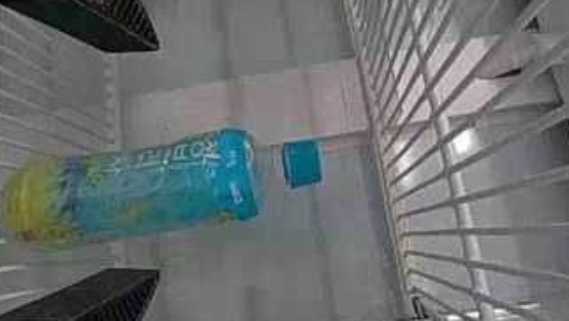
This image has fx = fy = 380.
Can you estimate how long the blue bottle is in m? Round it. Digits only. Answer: 0.16
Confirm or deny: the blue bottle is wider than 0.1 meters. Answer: Nope
